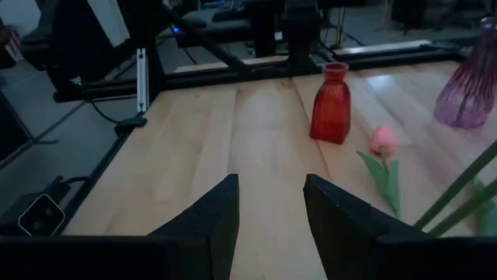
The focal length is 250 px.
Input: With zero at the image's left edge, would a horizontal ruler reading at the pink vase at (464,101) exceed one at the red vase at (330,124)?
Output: yes
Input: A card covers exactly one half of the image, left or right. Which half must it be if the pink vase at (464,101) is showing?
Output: left
